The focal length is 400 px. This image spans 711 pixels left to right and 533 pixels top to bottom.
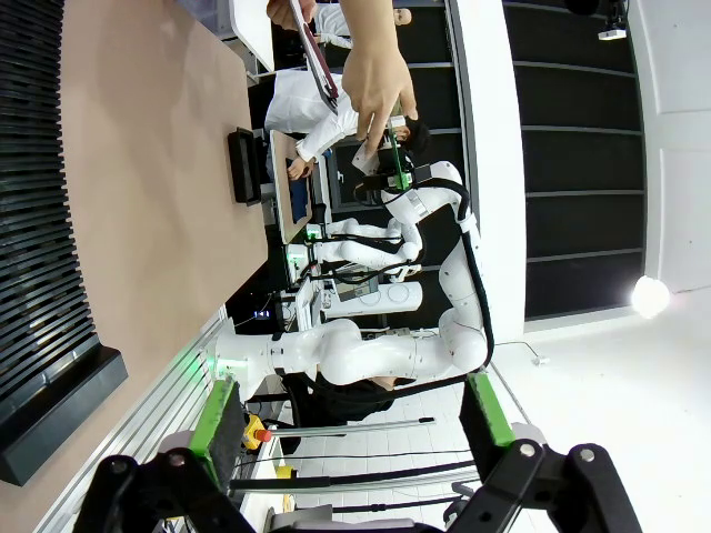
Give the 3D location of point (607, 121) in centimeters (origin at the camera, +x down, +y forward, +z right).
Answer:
(-209.6, 455.8, 349.6)

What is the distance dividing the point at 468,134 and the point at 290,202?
10.693 ft

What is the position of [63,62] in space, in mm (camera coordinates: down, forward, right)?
(-219, 299, -303)

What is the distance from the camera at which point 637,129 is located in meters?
4.56

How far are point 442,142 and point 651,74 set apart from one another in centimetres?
331.1

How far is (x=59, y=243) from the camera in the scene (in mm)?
290

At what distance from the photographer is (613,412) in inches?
134.70

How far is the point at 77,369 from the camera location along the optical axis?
0.943 ft

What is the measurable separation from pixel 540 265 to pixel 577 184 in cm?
125.0

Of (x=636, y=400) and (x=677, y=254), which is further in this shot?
(x=677, y=254)

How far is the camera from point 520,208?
15.916ft

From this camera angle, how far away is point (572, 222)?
197.58 inches

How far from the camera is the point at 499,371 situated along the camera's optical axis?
15.073ft

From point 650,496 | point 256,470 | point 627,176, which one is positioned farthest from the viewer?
point 627,176

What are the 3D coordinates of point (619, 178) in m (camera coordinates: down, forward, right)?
(-1.349, 4.797, 3.777)

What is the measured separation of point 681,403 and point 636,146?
11.851 ft

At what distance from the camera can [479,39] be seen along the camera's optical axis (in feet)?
13.80

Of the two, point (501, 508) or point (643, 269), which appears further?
point (643, 269)

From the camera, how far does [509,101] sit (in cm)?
445.0

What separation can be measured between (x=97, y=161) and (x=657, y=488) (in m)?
3.98

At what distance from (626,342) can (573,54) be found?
3.96 m

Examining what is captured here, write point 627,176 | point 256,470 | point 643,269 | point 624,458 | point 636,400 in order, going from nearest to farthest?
1. point 256,470
2. point 624,458
3. point 636,400
4. point 627,176
5. point 643,269
